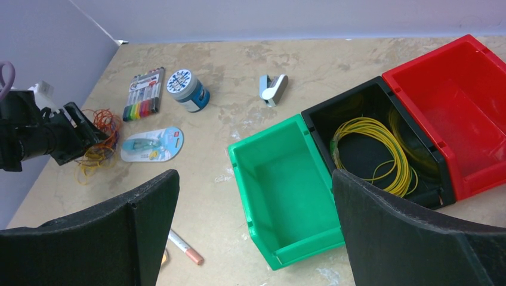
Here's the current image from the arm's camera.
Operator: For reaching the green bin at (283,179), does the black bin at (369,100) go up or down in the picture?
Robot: Down.
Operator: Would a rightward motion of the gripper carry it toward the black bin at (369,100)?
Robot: Yes.
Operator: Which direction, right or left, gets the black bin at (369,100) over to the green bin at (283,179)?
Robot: Left.
